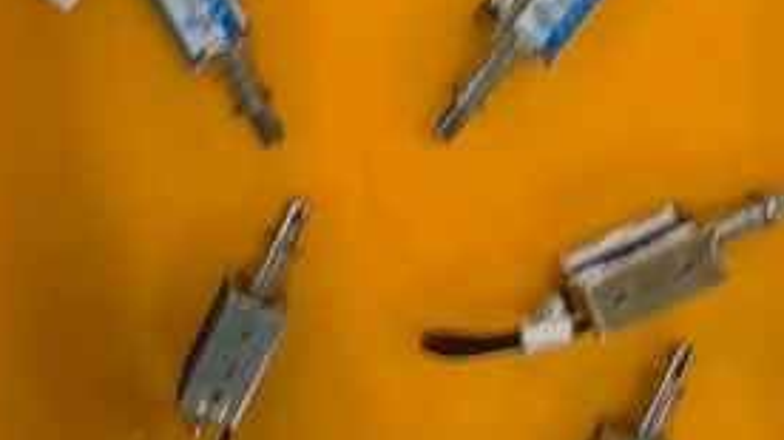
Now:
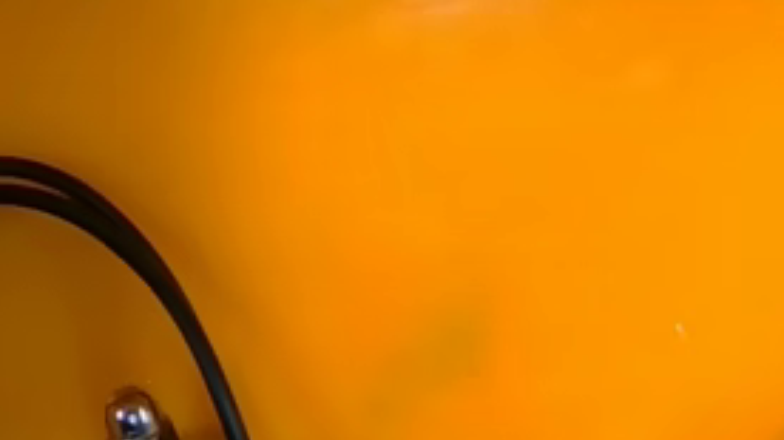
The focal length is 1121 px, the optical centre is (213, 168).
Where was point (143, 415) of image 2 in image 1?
out of view
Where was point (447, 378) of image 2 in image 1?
out of view
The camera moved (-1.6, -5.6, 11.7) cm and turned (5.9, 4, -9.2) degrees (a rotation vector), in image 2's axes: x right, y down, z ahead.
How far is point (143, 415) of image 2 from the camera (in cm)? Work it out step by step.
Match in image 1: out of view, so can't triangulate
Depth ≈ 9.7 cm
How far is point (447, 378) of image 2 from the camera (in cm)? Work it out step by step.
Match in image 1: out of view, so can't triangulate
Depth ≈ 10.2 cm
